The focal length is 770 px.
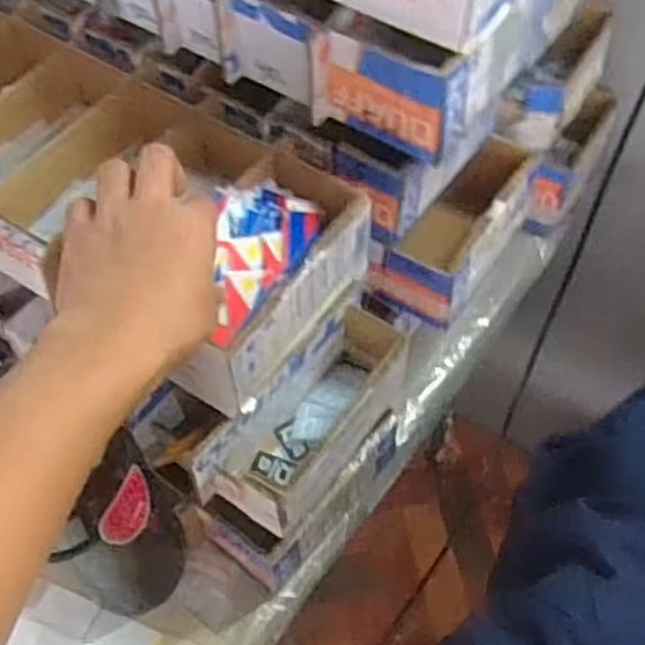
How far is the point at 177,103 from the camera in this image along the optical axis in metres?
0.565

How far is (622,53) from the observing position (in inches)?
31.15

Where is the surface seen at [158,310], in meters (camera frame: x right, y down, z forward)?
(-0.080, -0.005, 0.379)

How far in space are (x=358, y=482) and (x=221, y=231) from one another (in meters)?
0.232

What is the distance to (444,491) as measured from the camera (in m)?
1.446

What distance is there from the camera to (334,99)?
532mm

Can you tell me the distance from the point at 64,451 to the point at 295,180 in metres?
0.283

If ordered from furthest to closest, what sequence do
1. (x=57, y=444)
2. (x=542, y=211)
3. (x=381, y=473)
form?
(x=542, y=211) > (x=381, y=473) > (x=57, y=444)

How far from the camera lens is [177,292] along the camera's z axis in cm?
39.4

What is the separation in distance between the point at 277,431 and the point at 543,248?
36.9 centimetres

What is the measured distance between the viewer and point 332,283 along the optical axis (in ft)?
1.733

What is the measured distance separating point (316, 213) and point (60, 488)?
0.276 m

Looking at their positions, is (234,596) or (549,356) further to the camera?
(549,356)

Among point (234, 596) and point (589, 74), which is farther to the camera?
point (589, 74)

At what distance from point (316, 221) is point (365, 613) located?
99.5cm

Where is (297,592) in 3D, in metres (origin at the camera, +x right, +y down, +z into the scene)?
(-0.020, 0.215, 0.610)

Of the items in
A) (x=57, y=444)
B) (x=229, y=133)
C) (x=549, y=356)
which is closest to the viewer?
(x=57, y=444)

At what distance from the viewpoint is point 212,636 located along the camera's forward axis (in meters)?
0.580

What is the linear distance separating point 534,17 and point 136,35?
12.49 inches

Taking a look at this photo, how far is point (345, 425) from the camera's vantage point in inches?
20.65

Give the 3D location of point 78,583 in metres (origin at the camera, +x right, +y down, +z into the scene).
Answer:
(-0.179, 0.191, 0.565)

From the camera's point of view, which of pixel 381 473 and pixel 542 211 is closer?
pixel 381 473

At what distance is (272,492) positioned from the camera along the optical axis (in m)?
0.489
